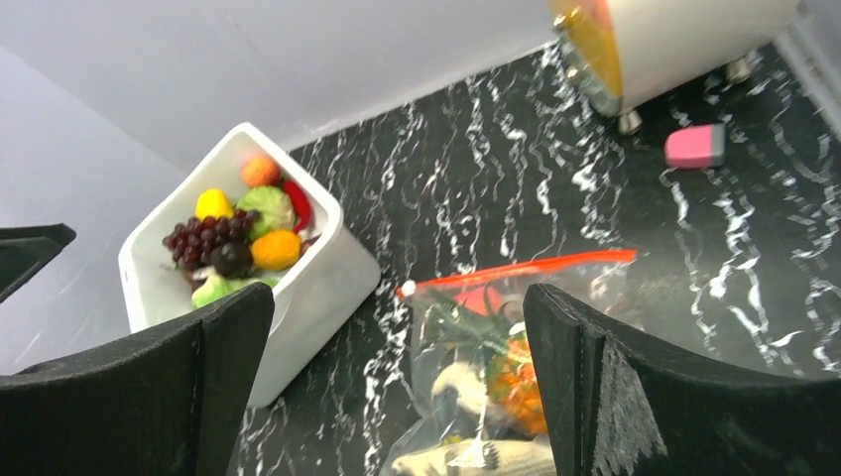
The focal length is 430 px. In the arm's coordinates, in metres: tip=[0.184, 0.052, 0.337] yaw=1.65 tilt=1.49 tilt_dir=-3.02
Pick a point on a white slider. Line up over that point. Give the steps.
White slider: at (406, 289)
Going straight down, the gripper lands at: (587, 439)
Error right in the image ≈ -0.148 m
Error up in the image ≈ 0.162 m
Image right, in the arm's axes = (cos(yaw), sin(yaw)) = (cos(1.65), sin(1.65)) = (-0.079, 0.997)
Image up, in the arm's axes = (-sin(yaw), cos(yaw)) = (-0.997, -0.079)
Move = error right × image right + error up × image up = -0.148 × (-0.079, 0.997) + 0.162 × (-0.997, -0.079) = (-0.150, -0.160) m
Target = tip + move = (0.184, 0.052) + (-0.150, -0.160) = (0.034, -0.108) m
Distance to move = √((-0.150)² + (-0.160)²) = 0.219 m
Lined up before the move (within 0.02 m)? 0.219 ≥ 0.02, so no
